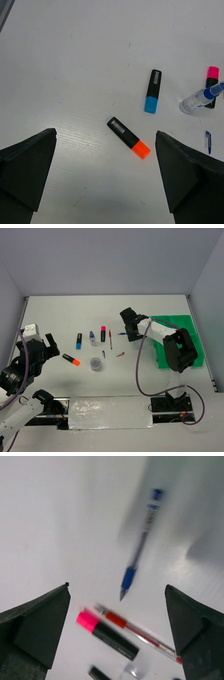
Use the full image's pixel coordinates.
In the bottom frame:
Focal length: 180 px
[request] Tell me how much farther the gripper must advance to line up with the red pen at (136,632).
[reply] About 1.0 cm
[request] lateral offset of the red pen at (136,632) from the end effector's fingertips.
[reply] 2.3 cm to the right
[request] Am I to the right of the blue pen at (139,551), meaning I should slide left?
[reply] No
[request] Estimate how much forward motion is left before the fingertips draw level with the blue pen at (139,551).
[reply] About 5.5 cm
